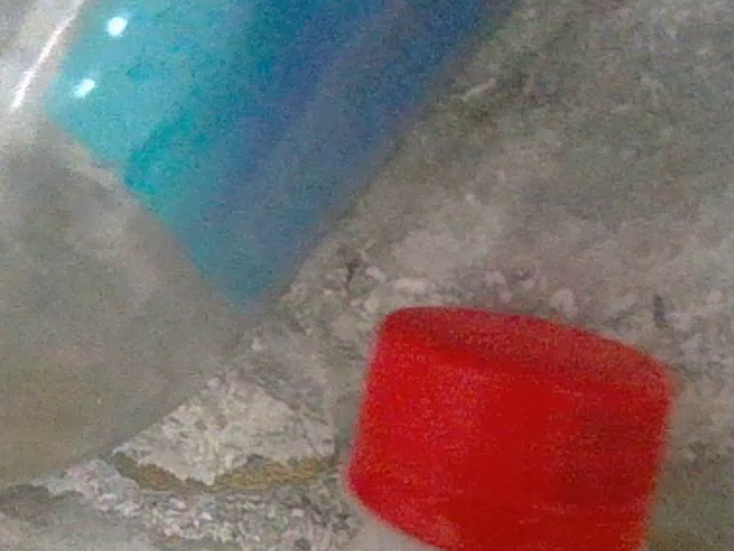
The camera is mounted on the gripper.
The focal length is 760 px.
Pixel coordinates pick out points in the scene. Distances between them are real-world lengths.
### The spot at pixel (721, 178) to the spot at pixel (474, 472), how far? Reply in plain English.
~1.6 inches

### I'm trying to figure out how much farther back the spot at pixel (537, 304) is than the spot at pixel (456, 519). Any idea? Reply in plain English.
0.8 inches more distance.

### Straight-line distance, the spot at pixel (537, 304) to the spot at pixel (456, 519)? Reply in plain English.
Roughly 1.2 inches in a straight line.

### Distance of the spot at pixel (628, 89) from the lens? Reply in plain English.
It's roughly 3.1 inches from the lens.

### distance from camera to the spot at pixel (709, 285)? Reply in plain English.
I'd estimate 3.1 inches.

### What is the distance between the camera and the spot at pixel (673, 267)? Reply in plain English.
Somewhere near 3.2 inches.

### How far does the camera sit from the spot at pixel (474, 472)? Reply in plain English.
Maybe 2.6 inches.

